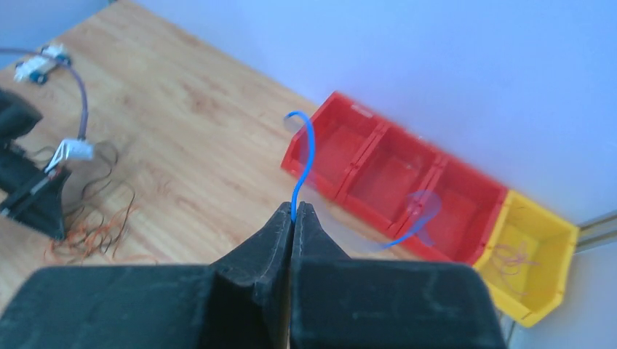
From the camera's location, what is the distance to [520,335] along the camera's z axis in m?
0.505

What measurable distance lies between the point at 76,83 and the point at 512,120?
0.867m

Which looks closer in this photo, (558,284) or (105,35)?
(558,284)

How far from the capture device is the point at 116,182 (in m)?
0.592

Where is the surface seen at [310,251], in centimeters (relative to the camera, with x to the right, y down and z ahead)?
(0.1, 2.2, 8.7)

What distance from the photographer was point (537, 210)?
0.527 metres

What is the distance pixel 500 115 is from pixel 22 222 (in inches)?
29.62

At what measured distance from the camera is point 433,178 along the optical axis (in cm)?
54.0

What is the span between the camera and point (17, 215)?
0.472 meters

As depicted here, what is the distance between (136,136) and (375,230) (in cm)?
51.5

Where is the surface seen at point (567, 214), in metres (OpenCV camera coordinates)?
(0.438, 0.069, 0.515)

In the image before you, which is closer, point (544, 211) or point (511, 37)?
point (511, 37)

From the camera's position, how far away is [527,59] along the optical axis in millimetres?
386

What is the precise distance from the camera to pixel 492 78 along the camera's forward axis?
429 mm

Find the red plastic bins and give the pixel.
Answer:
[385,174]

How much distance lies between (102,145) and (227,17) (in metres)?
0.372

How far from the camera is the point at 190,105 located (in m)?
0.686

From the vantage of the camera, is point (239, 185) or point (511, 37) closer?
point (511, 37)
